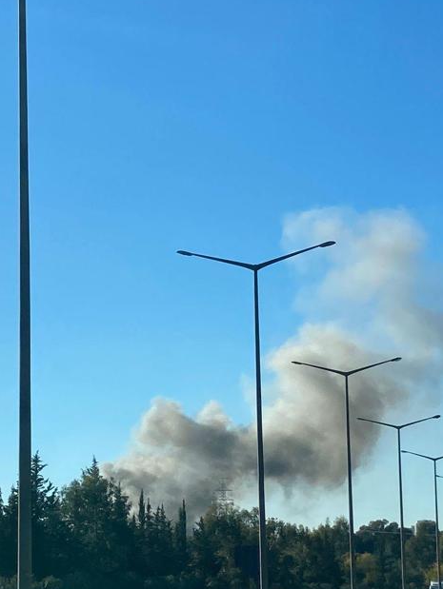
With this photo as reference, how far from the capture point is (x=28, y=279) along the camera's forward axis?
2034 cm

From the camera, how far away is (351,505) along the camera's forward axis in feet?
177

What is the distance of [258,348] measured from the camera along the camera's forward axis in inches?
1504

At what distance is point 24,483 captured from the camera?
19354 mm

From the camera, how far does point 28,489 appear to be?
19119 mm
